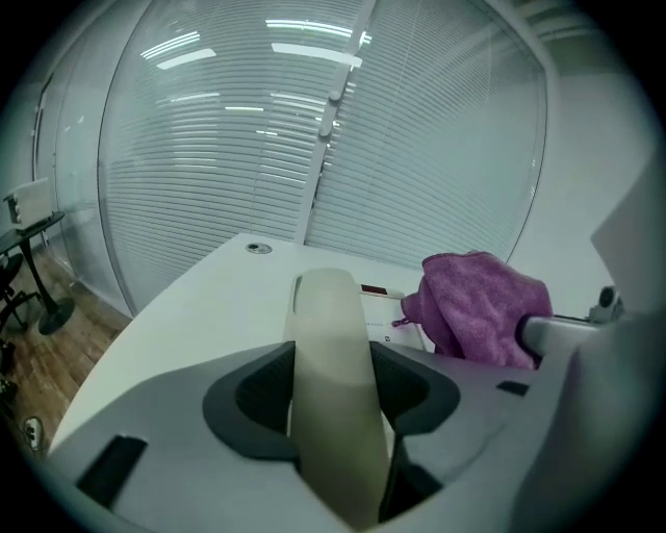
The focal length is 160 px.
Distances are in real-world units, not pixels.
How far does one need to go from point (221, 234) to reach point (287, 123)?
39.9 centimetres

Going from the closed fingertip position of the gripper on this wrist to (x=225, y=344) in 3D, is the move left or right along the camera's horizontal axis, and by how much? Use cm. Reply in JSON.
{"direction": "left", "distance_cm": 13.6}

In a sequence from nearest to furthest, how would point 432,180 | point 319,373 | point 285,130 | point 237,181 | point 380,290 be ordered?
1. point 319,373
2. point 380,290
3. point 285,130
4. point 237,181
5. point 432,180

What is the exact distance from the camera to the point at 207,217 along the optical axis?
42.0cm

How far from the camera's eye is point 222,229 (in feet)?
1.461

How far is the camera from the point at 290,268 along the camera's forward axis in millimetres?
348

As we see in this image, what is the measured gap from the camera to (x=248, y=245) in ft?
1.271

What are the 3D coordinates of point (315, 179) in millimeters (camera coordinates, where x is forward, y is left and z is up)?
(399, 53, 237)

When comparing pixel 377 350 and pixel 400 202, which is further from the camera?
pixel 400 202

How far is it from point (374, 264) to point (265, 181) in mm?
416

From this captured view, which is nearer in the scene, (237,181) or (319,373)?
(319,373)

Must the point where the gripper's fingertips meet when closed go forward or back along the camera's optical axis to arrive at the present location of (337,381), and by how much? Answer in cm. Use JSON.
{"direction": "back", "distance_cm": 2.8}

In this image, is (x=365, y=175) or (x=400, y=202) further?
(x=400, y=202)

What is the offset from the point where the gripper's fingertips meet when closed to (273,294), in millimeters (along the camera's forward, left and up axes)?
(145, 114, 5)

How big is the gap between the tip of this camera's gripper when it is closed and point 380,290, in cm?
11.9

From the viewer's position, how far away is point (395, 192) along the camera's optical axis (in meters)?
0.460

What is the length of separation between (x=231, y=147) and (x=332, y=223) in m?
0.387

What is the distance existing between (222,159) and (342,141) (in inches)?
14.12

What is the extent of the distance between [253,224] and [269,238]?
70 mm

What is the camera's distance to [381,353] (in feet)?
0.273

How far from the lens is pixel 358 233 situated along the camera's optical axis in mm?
517

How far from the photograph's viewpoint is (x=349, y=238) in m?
0.522

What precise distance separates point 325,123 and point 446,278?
452 mm

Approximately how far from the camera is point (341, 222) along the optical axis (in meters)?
0.494

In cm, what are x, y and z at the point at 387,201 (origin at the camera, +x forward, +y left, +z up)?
(47.2, -16.9, 20.7)

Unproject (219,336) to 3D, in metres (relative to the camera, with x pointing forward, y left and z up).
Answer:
(0.155, 0.140, -0.086)

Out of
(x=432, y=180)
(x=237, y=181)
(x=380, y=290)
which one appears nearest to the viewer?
(x=380, y=290)
